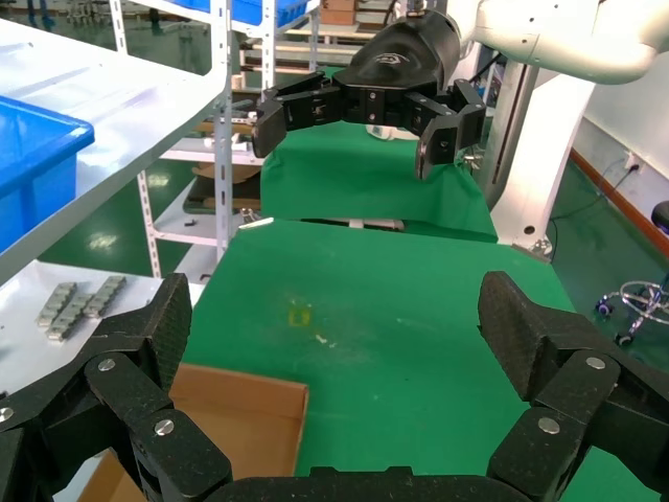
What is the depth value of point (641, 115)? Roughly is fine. About 2.9 metres
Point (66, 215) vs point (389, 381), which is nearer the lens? Point (66, 215)
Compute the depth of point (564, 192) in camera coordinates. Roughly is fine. About 3.2 metres
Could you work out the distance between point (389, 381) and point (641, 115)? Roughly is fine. About 3.1 metres
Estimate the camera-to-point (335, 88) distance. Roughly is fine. About 0.3 metres
